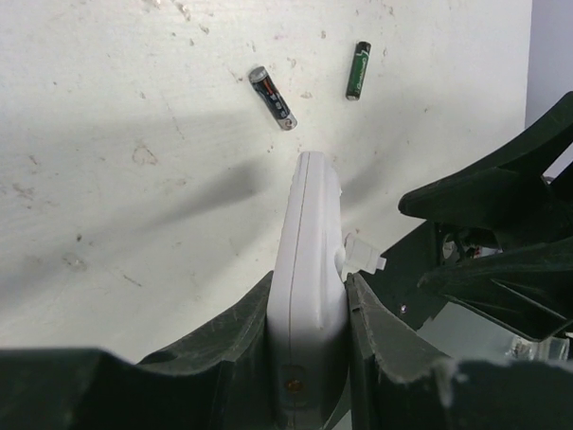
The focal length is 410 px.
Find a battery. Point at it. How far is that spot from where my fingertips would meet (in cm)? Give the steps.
Where the fingertips would meet: pixel (316, 279), depth: about 14.9 cm
Battery: pixel (264, 87), depth: about 24.2 cm
Ahead = object depth - fingertip depth = 24.2 - 14.9 = 9.3 cm
Right of the fingertips: about -3.4 cm
Down from the fingertips: about -10.3 cm
Distance = sqrt(ahead^2 + right^2 + down^2) = sqrt(9.3^2 + (-3.4)^2 + (-10.3)^2) = 14.3 cm
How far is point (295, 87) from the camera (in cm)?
27.1
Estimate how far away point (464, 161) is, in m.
0.505
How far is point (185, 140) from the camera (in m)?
0.217
